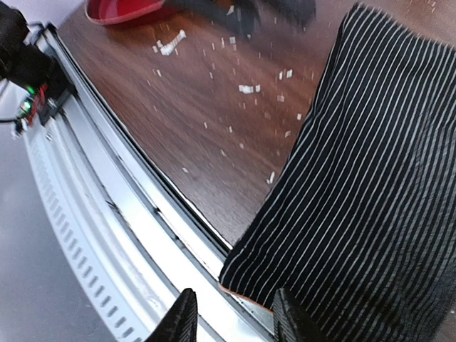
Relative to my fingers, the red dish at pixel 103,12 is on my left.
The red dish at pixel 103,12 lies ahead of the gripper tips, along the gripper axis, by 30.1 cm.
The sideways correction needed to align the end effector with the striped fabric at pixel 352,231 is 7.3 cm to the right.
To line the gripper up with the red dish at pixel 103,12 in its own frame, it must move 20.0 cm up.
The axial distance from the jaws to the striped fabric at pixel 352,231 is 4.4 cm.
